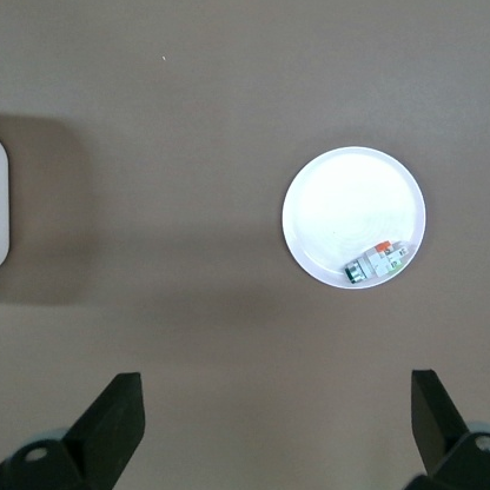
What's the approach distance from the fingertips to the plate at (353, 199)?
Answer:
17.3 inches
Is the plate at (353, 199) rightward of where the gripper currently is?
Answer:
Yep
